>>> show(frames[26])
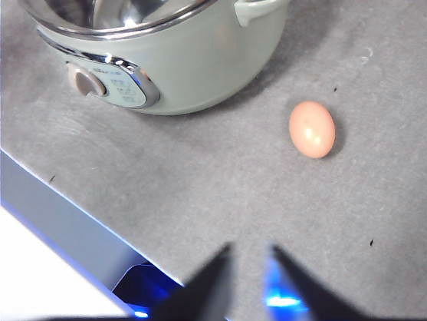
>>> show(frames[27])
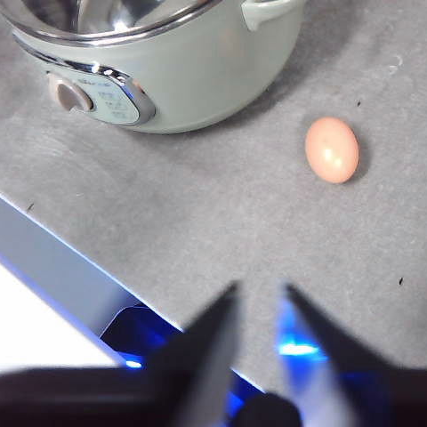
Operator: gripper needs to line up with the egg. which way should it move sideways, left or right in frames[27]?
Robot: right
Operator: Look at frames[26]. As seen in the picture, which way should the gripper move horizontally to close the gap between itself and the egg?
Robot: right
